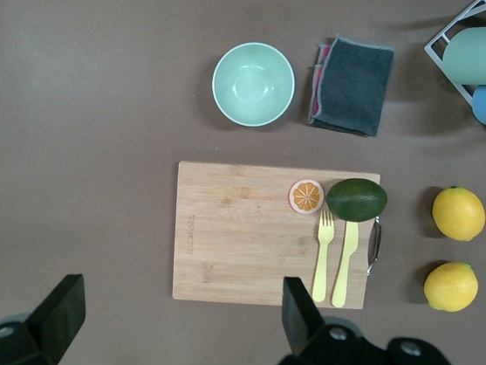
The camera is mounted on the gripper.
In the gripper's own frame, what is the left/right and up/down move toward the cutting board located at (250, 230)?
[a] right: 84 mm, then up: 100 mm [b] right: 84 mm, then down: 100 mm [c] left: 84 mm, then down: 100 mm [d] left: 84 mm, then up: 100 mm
b
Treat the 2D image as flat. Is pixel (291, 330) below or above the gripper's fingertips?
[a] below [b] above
a
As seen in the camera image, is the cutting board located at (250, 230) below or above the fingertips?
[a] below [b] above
b
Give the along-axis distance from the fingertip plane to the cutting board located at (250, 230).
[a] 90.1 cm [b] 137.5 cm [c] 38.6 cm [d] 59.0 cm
c
